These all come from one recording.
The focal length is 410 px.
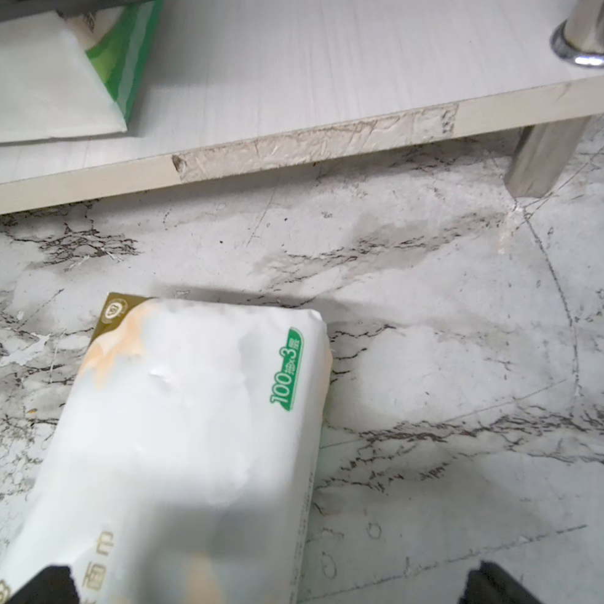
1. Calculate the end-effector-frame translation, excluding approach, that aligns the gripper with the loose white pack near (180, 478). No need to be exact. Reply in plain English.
The lateral and vertical move bringing the gripper in line with the loose white pack near (180, 478) is 3 centimeters left and 0 centimeters up.
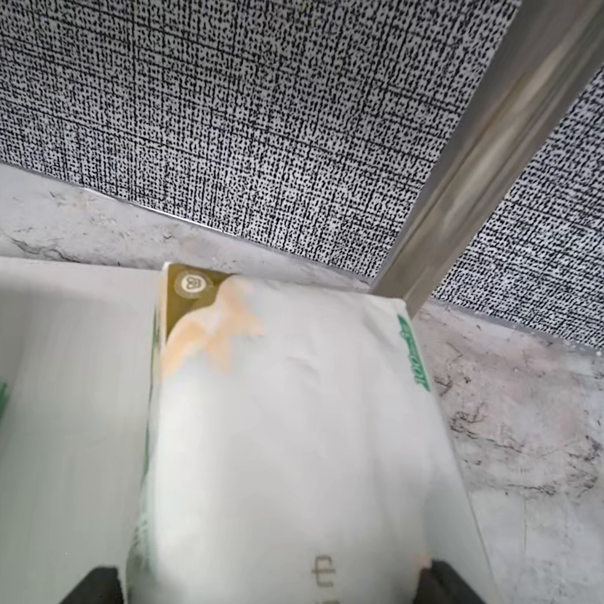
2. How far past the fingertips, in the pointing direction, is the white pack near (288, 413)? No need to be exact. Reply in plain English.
Looking down the gripper's axis, the fingertips are behind the white pack near (288, 413) by 3 centimeters.
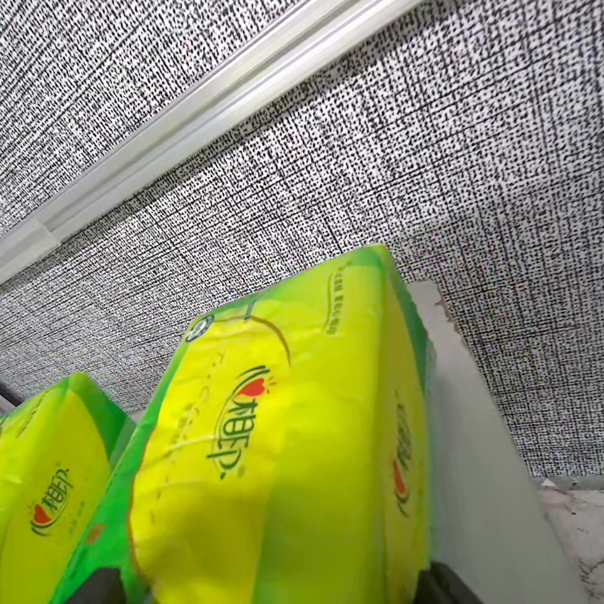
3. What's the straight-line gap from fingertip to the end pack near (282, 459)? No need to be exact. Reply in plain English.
Straight-line range from the fingertips to the end pack near (282, 459): 3 centimeters.
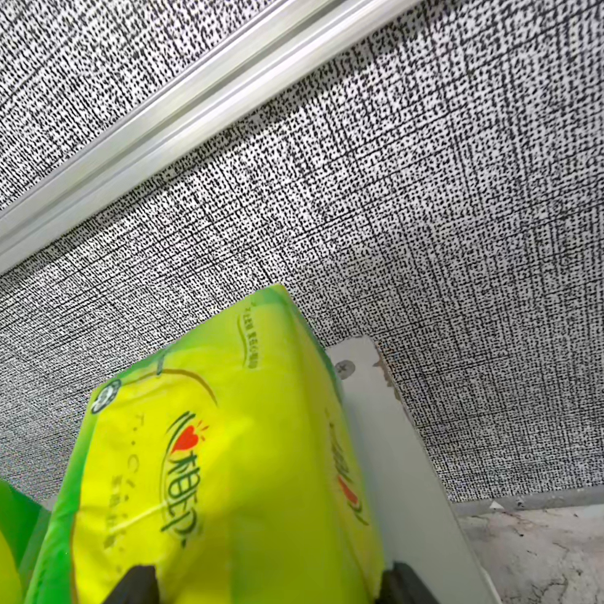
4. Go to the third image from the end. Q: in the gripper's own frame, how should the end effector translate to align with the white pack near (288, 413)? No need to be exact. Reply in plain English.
You point straight at the white pack near (288, 413) after moving 0 centimeters right and 3 centimeters up.
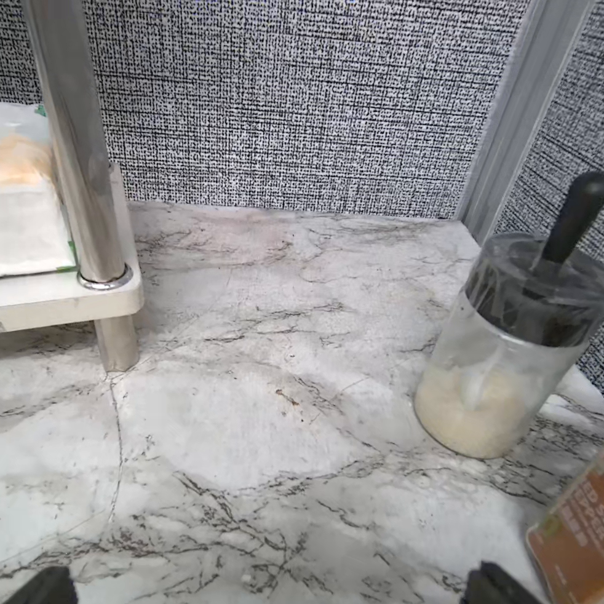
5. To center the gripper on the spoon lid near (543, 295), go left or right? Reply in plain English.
Relative to the gripper, the spoon lid near (543, 295) is on the right.
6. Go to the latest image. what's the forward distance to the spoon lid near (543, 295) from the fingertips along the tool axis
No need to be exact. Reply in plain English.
The forward offset of the spoon lid near (543, 295) from the gripper's fingertips along the tool axis is 11 centimeters.
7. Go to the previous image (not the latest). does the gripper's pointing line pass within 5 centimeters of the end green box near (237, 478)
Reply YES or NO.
YES
